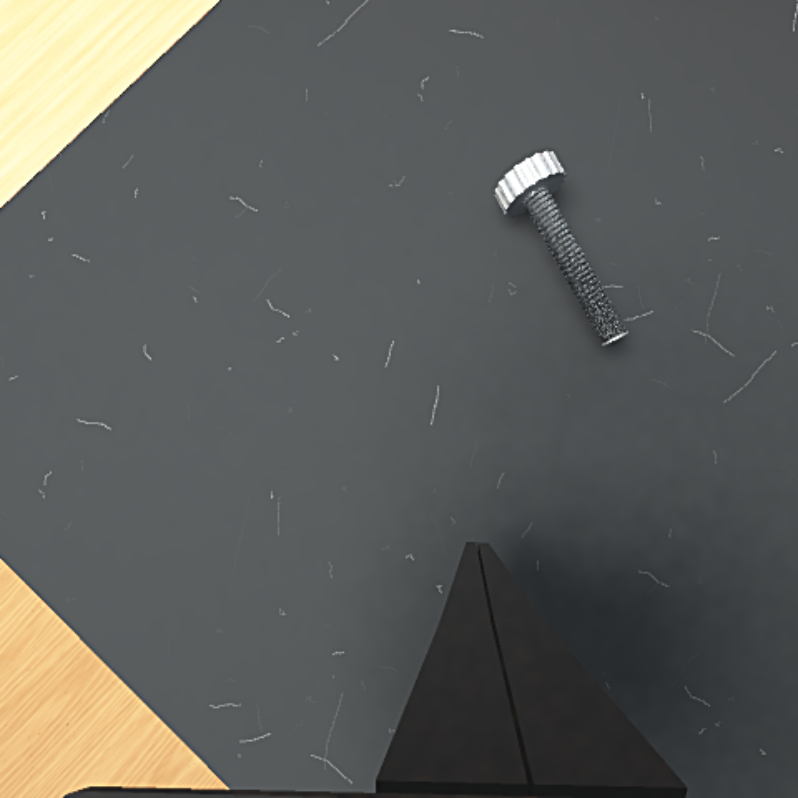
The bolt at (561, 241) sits 8.9 centimetres from the gripper's fingertips.
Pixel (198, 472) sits 8.6 centimetres from the gripper's fingertips.
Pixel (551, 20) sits 16.4 centimetres from the gripper's fingertips.
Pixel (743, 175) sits 14.1 centimetres from the gripper's fingertips.
